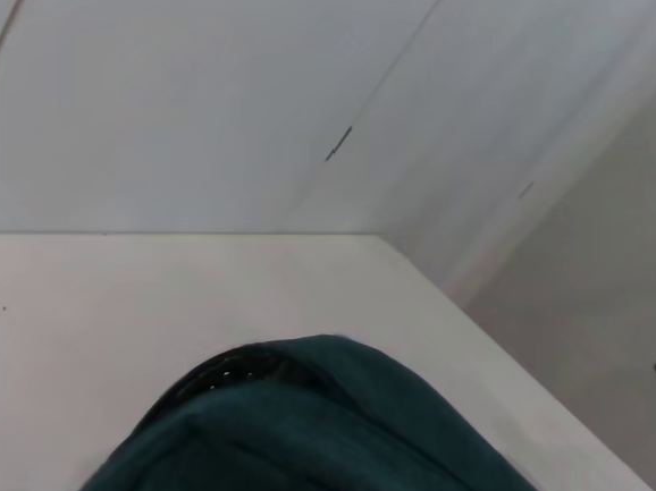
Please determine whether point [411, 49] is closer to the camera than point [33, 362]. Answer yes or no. no
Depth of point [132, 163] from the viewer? Looks like 51.6 centimetres.
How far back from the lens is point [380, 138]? Depth: 77.1 centimetres.
